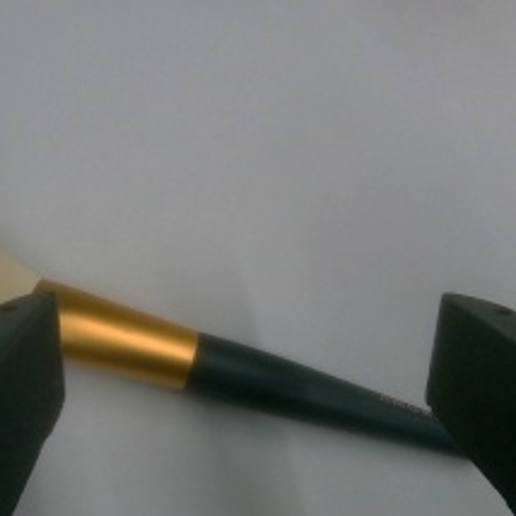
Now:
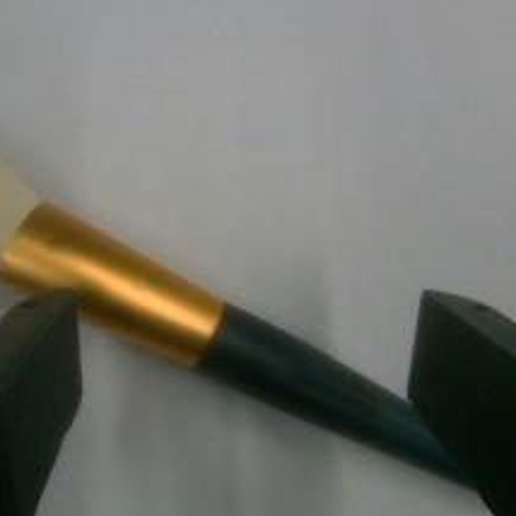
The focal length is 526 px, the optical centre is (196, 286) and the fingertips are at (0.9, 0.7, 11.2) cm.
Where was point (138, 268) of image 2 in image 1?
[126, 317]
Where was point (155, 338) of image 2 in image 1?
[146, 370]
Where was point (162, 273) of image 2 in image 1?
[146, 318]
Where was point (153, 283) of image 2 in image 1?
[140, 326]
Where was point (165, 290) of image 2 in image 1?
[151, 330]
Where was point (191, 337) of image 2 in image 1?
[176, 363]
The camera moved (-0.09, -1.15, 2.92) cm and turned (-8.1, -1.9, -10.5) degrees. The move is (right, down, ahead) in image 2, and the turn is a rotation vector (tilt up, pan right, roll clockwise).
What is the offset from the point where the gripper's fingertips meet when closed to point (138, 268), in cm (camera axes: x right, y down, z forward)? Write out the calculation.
In image 1: (126, 317)
Lens distortion: small
Without the rotation = (126, 317) rotated by (8.1, 1.9, 10.5) degrees = (146, 231)
Parallax in y = 231 - 268 = -37 px
Pixels from centre = 231 - 286 = -55 px
Depth = (focal length * move down - pixels from centre * move ahead) / parallax = (526 * (-1.15) - (-55) * 2.92) / (-37) = (-604.9 - (-160.6)) / (-37) = -444.3 / (-37) = 12.0 cm
Right of the camera = (x - centre x) * depth / focal length = (138 - 196) * 12.0 / 526 = -1.3 cm
Down from the camera = (y - centre y) * depth / focal length = (268 - 286) * 12.0 / 526 = -0.4 cm
Offset = (right, down, depth) - fingertips = (-1.3, -0.4, 12.0) - (0.9, 0.7, 11.2) = (-2.2, -1.1, 0.8) cm
Between the fingers? maybe
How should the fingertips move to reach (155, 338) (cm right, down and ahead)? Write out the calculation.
In image 1: (146, 370)
Lens distortion: small
Without the rotation = (146, 370) rotated by (8.1, 1.9, 10.5) degrees = (156, 286)
Parallax in y = 286 - 338 = -52 px
Pixels from centre = 286 - 286 = 0 px
Depth = (focal length * move down - pixels from centre * move ahead) / parallax = (526 * (-1.15) - 0 * 2.92) / (-52) = (-604.9 - 0) / (-52) = -604.9 / (-52) = 11.6 cm
Right of the camera = (x - centre x) * depth / focal length = (155 - 196) * 11.6 / 526 = -0.9 cm
Down from the camera = (y - centre y) * depth / focal length = (338 - 286) * 11.6 / 526 = 1.1 cm
Offset = (right, down, depth) - fingertips = (-0.9, 1.1, 11.6) - (0.9, 0.7, 11.2) = (-1.8, 0.4, 0.4) cm
Between the fingers? yes
